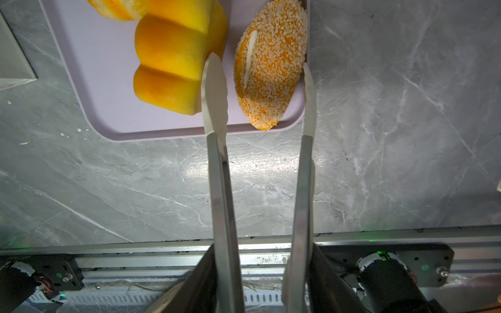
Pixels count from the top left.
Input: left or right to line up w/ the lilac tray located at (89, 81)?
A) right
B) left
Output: B
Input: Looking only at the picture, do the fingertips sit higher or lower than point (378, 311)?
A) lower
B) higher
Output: B
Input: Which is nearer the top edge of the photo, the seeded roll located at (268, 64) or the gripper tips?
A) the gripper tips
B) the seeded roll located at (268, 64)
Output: B
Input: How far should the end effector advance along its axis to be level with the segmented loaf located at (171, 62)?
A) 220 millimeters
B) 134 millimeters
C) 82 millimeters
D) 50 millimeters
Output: C
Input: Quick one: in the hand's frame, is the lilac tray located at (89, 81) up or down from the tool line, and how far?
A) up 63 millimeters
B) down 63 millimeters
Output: A
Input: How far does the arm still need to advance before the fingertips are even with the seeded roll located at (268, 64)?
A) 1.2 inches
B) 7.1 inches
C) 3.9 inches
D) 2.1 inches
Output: C
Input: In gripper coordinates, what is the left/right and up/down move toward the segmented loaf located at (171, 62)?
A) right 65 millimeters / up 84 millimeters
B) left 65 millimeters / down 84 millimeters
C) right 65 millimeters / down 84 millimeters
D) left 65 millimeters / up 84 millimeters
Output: D
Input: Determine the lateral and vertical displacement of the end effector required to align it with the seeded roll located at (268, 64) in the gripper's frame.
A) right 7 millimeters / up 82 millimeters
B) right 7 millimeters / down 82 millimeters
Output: A
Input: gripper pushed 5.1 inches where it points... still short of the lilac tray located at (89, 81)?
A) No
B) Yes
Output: B
